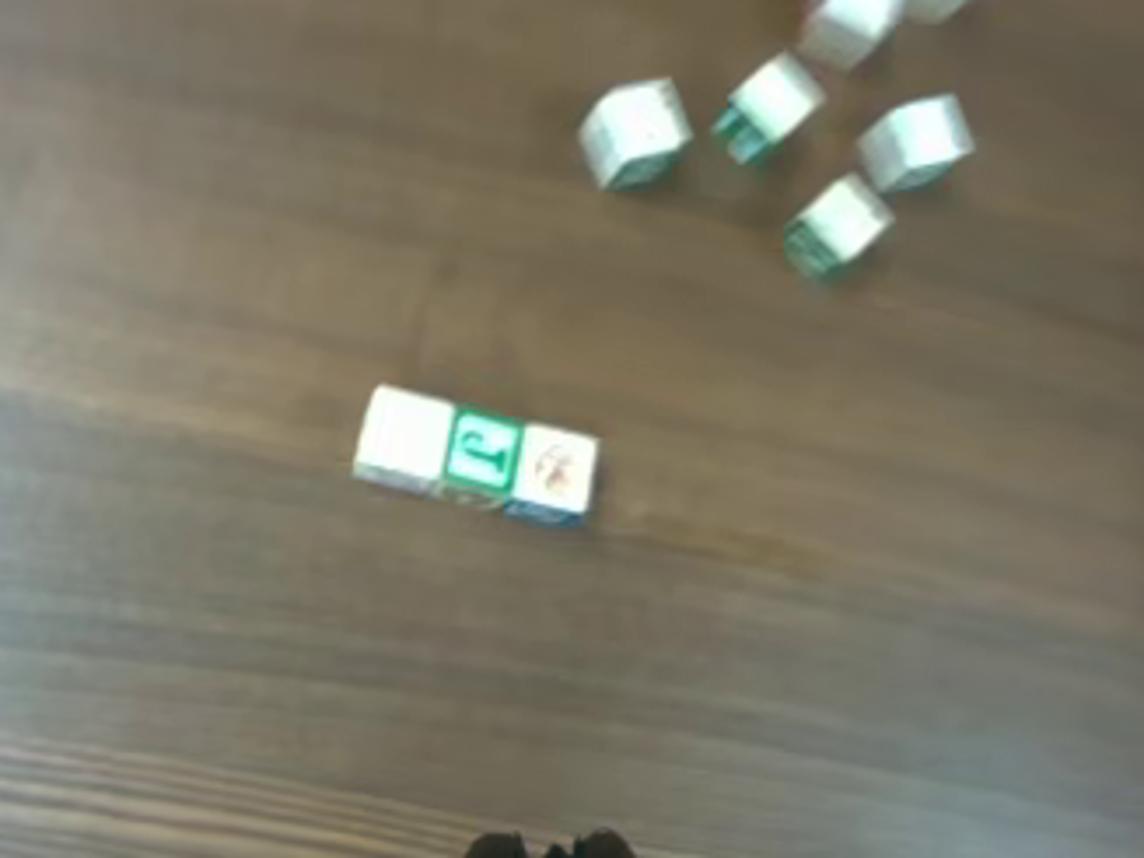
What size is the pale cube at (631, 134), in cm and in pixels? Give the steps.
Actual size ≈ 4.4 cm
Edges: (586, 148), (684, 120)
Size in pixels = sqrt((684 - 586)^2 + (148 - 120)^2) = 102 px
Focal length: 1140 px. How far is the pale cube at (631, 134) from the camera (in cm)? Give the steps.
Depth = focal length * actual size / size in pixels = 1140 * 4.4 / 102 = 49.2 cm
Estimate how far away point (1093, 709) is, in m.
0.528
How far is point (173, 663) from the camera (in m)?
0.423
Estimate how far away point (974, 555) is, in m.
0.529
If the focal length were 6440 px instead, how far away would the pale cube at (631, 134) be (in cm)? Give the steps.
Depth = focal length * actual size / size in pixels = 6440 * 4.4 / 102 = 277.8 cm
